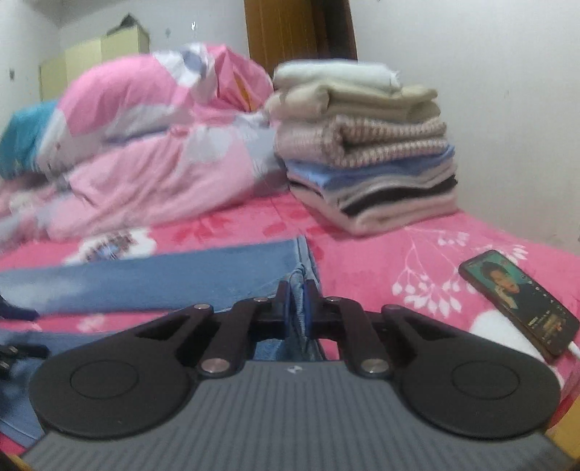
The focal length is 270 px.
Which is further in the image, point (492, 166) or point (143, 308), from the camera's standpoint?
point (492, 166)

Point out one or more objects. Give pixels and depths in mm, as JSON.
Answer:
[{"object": "phone", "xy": [518, 300], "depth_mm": 191}]

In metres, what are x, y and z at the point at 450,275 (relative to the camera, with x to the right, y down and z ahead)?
(0.167, 0.056, 0.254)

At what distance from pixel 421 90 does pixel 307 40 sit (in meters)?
2.327

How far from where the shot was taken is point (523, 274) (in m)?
0.220

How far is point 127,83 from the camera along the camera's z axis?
573 millimetres

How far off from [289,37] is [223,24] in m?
0.680

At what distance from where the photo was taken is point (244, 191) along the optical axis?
1.806 feet

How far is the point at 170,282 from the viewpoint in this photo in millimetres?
310

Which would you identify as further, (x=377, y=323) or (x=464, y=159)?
(x=464, y=159)

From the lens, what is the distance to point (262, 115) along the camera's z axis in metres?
0.775

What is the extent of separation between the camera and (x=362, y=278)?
0.918ft

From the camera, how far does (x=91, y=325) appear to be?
23.6 centimetres

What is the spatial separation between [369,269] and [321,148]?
0.158 meters

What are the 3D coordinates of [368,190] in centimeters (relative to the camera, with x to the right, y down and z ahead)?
(9.9, -4.6, 35.1)

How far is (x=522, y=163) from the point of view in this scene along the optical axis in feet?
2.416

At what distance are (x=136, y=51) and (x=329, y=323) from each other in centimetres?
247.5

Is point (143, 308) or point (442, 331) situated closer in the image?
point (442, 331)
